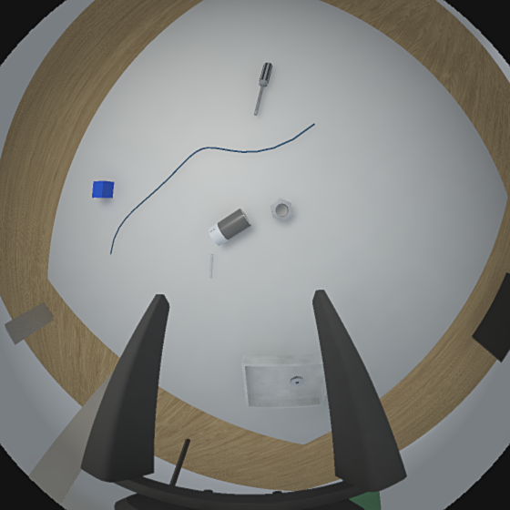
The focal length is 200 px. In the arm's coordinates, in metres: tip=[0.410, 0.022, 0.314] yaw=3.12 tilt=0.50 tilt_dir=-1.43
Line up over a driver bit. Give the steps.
Driver bit: at (211, 265)
Spot straight below the gripper: (258, 242)
Offset right in the image ≈ -0.082 m
Offset up in the image ≈ -0.038 m
Image right, in the arm's axes = (cos(yaw), sin(yaw)) = (cos(3.12), sin(3.12)) = (-1.000, 0.022)
Image up, in the arm's axes = (-sin(yaw), cos(yaw)) = (-0.022, -1.000)
Move = offset right · image right + offset up · image up = -0.082 · (-1.000, 0.022) + (-0.038) · (-0.022, -1.000) = (0.083, 0.036) m
New position = tip + move = (0.410, 0.022) + (0.083, 0.036) = (0.493, 0.058) m
Distance to move = √(0.083² + 0.036²) = 0.090 m
Already lined up (within 0.02 m)? 0.090 ≥ 0.02, so no
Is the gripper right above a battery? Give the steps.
Battery: at (229, 227)
Spot straight below the gripper: (258, 242)
Offset right in the image ≈ -0.040 m
Offset up in the image ≈ 0.029 m
Image right, in the arm's axes = (cos(yaw), sin(yaw)) = (cos(3.12), sin(3.12)) = (-1.000, 0.022)
Image up, in the arm's axes = (-sin(yaw), cos(yaw)) = (-0.022, -1.000)
Move = offset right · image right + offset up · image up = -0.040 · (-1.000, 0.022) + 0.029 · (-0.022, -1.000) = (0.039, -0.030) m
New position = tip + move = (0.410, 0.022) + (0.039, -0.030) = (0.449, -0.008) m
Distance to move = √(0.039² + (-0.030)²) = 0.049 m
Lined up (within 0.02 m)? 0.049 ≥ 0.02, so no
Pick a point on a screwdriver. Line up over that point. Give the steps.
Screwdriver: at (263, 83)
Spot straight below the gripper: (258, 242)
Offset right in the image ≈ 0.020 m
Offset up in the image ≈ 0.285 m
Image right, in the arm's axes = (cos(yaw), sin(yaw)) = (cos(3.12), sin(3.12)) = (-1.000, 0.022)
Image up, in the arm's axes = (-sin(yaw), cos(yaw)) = (-0.022, -1.000)
Move = offset right · image right + offset up · image up = 0.020 · (-1.000, 0.022) + 0.285 · (-0.022, -1.000) = (-0.026, -0.285) m
New position = tip + move = (0.410, 0.022) + (-0.026, -0.285) = (0.384, -0.263) m
Distance to move = √((-0.026)² + (-0.285)²) = 0.286 m
Already lined up (within 0.02 m)? 0.286 ≥ 0.02, so no
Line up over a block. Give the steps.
Block: at (103, 188)
Spot straight below the gripper: (258, 242)
Offset right in the image ≈ -0.299 m
Offset up in the image ≈ 0.124 m
Image right, in the arm's axes = (cos(yaw), sin(yaw)) = (cos(3.12), sin(3.12)) = (-1.000, 0.022)
Image up, in the arm's axes = (-sin(yaw), cos(yaw)) = (-0.022, -1.000)
Move = offset right · image right + offset up · image up = -0.299 · (-1.000, 0.022) + 0.124 · (-0.022, -1.000) = (0.296, -0.131) m
New position = tip + move = (0.410, 0.022) + (0.296, -0.131) = (0.706, -0.109) m
Distance to move = √(0.296² + (-0.131)²) = 0.324 m
Already lined up (within 0.02 m)? 0.324 ≥ 0.02, so no
